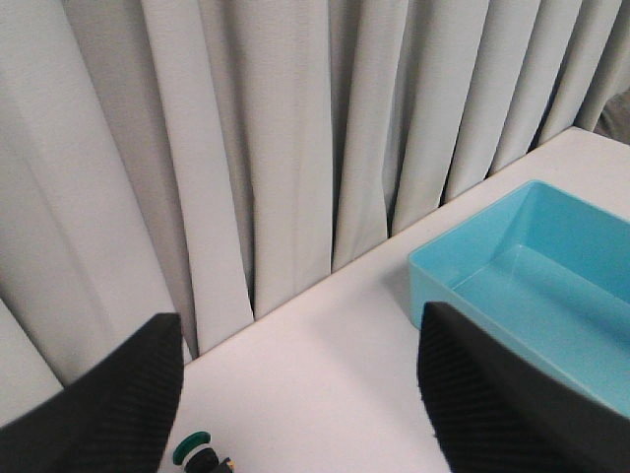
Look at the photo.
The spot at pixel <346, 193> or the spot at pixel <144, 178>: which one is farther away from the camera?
spot at pixel <346, 193>
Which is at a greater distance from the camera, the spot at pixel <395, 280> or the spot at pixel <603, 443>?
spot at pixel <395, 280>
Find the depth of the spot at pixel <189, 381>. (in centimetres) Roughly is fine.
53
